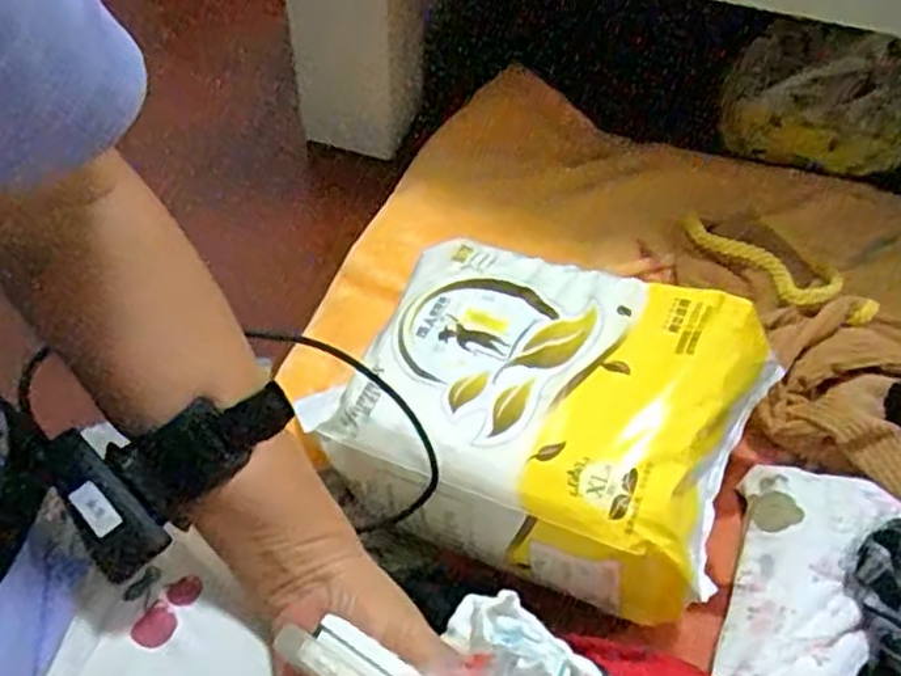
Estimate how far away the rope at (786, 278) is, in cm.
80.9
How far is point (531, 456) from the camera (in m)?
0.559
